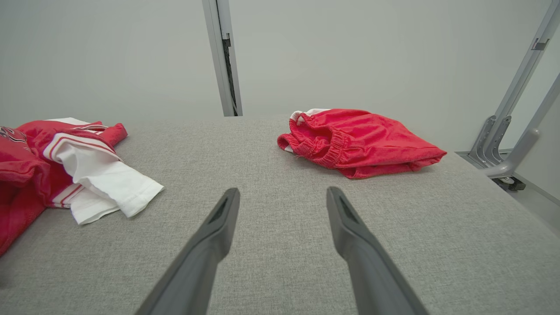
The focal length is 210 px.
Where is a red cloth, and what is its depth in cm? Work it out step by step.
Position in the image: (351, 140)
Opposite edges: (289, 121), (423, 166)
Apparent span = sqrt((423 - 289)^2 + (166 - 121)^2) = 141 px
Real span: about 18.3 cm
Depth = focal length * real span / apparent span = 210 * 18.3 / 141 = 27.3 cm
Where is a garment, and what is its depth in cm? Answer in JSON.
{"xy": [63, 167], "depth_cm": 22.7}
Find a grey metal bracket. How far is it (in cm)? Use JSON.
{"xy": [491, 153], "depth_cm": 83.6}
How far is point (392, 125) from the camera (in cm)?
31.9
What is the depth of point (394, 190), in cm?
24.9
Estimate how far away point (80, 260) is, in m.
0.178
